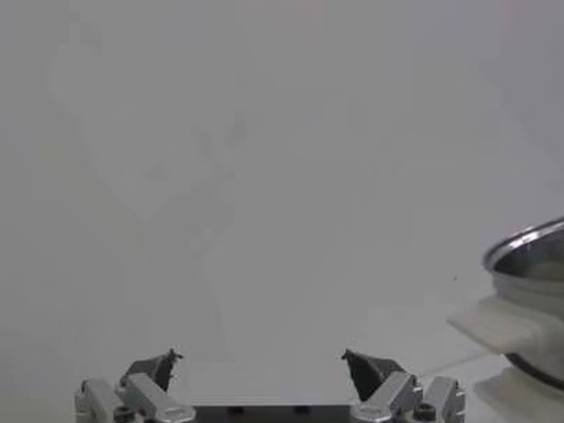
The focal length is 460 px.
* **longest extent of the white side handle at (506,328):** 75 millimetres.
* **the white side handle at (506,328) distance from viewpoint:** 298 millimetres.
